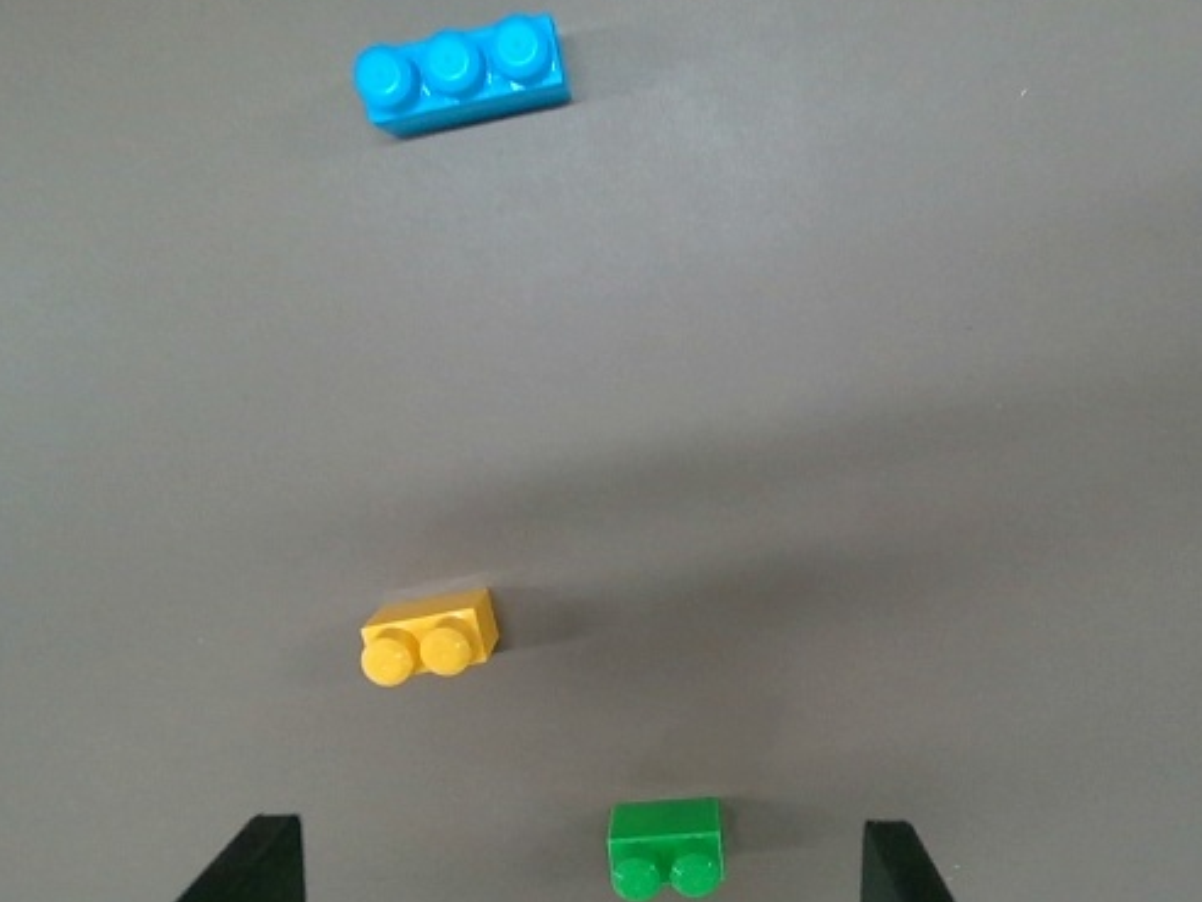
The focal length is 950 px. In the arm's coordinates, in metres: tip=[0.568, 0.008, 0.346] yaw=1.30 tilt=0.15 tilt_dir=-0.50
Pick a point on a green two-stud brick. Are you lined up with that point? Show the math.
Green two-stud brick: at (658, 839)
Going straight down, the gripper lands at: (652, 440)
Gap right in the picture: about 0.002 m
Gap up in the picture: about -0.216 m
Picture right, in the arm's axes = (cos(yaw), sin(yaw)) = (cos(1.30), sin(1.30)) = (0.267, 0.964)
Picture up, in the arm's axes = (-sin(yaw), cos(yaw)) = (-0.964, 0.267)
Move = gap right * picture right + gap up * picture up = 0.002 * (0.267, 0.964) + (-0.216) * (-0.964, 0.267) = (0.209, -0.056) m
Target = tip + move = (0.568, 0.008) + (0.209, -0.056) = (0.777, -0.048) m
Distance to move = sqrt(0.209^2 + (-0.056)^2) = 0.216 m
Lined up (within 0.02 m)? 0.216 >= 0.02, so no
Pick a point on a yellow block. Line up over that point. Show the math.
Yellow block: at (448, 631)
Going straight down, the gripper lands at: (652, 440)
Gap right in the picture: about -0.104 m
Gap up in the picture: about -0.087 m
Picture right, in the arm's axes = (cos(yaw), sin(yaw)) = (cos(1.30), sin(1.30)) = (0.267, 0.964)
Picture up, in the arm's axes = (-sin(yaw), cos(yaw)) = (-0.964, 0.267)
Move = gap right * picture right + gap up * picture up = -0.104 * (0.267, 0.964) + (-0.087) * (-0.964, 0.267) = (0.056, -0.123) m
Target = tip + move = (0.568, 0.008) + (0.056, -0.123) = (0.624, -0.115) m
Distance to move = sqrt(0.056^2 + (-0.123)^2) = 0.135 m
Lined up to begin with (within 0.02 m)? 0.135 >= 0.02, so no
